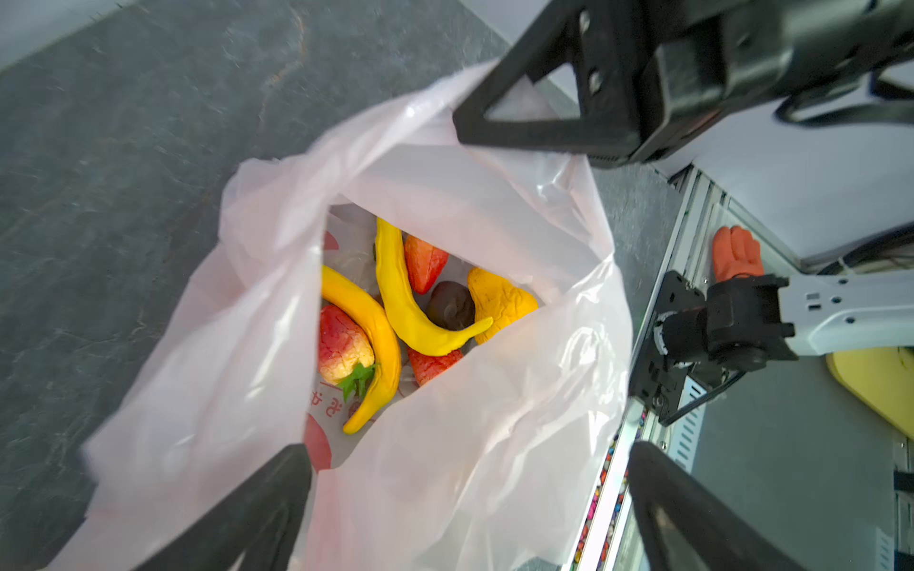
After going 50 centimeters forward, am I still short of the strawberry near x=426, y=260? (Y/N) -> N
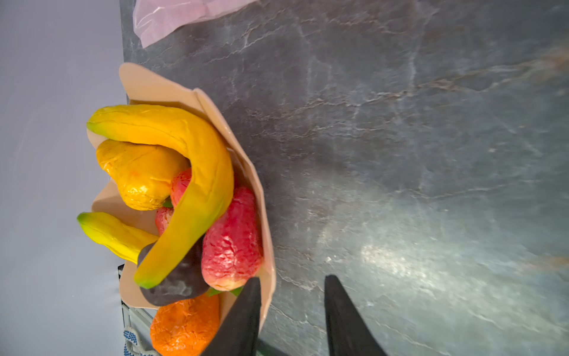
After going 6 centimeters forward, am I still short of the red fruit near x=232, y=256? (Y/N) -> N
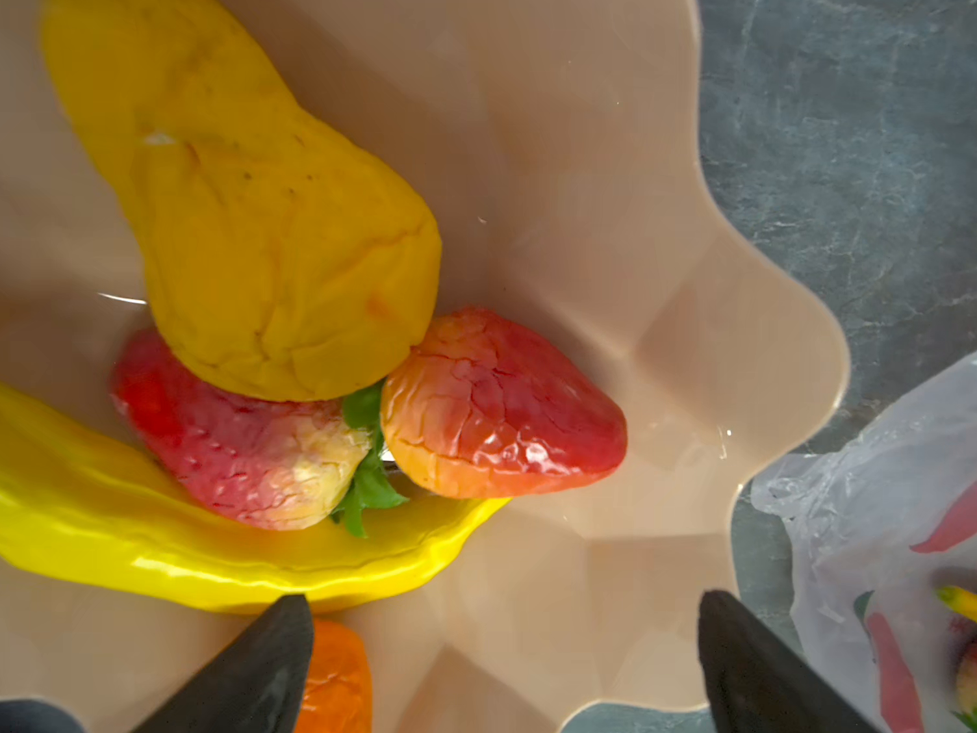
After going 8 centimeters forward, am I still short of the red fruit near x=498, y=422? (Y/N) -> N
